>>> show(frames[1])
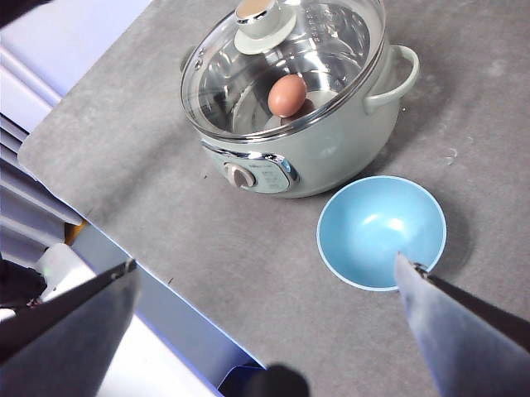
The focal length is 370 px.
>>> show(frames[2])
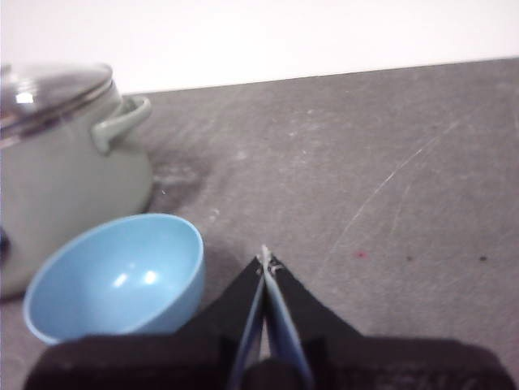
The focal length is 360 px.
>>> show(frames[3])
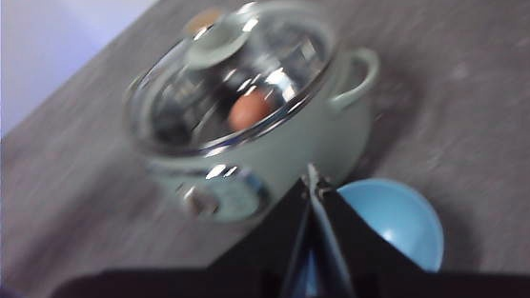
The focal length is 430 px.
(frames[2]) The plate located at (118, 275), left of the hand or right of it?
Left, that's it.
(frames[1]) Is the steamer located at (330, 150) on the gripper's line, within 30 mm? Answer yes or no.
No
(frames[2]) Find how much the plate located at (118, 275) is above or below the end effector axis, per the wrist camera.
97 mm down in the tool frame.
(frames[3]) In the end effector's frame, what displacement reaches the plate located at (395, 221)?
Move the gripper 75 mm to the right, 165 mm down and 206 mm forward.
